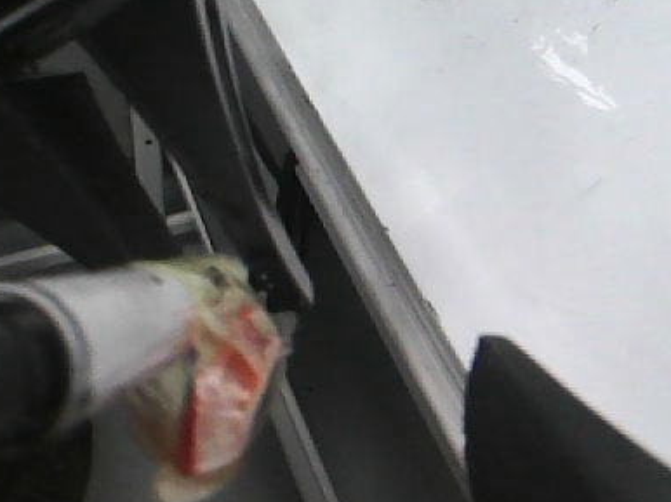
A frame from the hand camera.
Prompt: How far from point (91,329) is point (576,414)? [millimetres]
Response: 51mm

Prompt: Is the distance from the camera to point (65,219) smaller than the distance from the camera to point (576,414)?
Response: nope

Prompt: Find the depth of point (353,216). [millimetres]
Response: 366mm

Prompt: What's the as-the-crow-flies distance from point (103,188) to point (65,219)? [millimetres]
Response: 9mm

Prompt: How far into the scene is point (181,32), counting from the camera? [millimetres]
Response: 151mm

